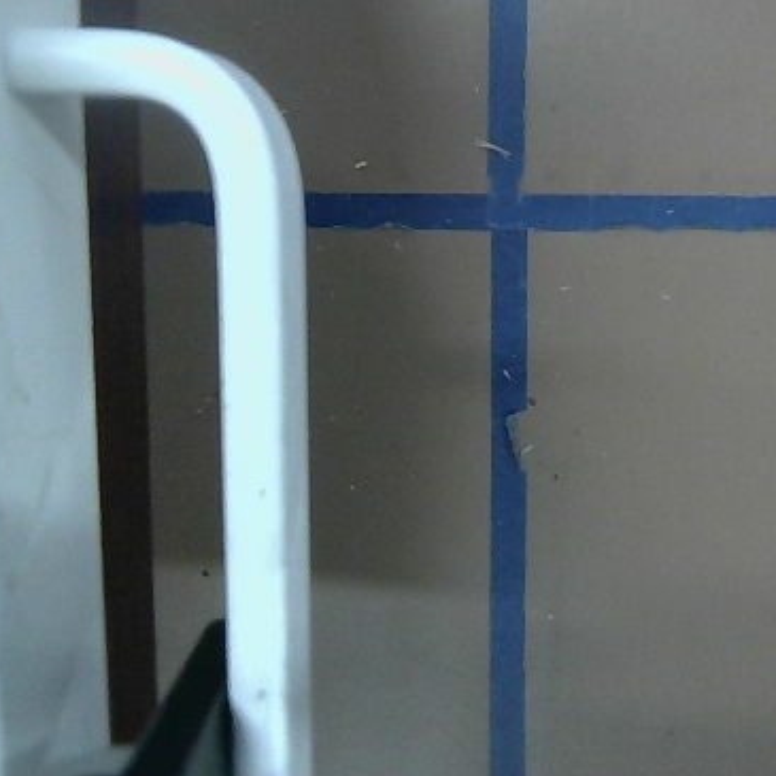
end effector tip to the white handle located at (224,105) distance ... 98 millimeters.
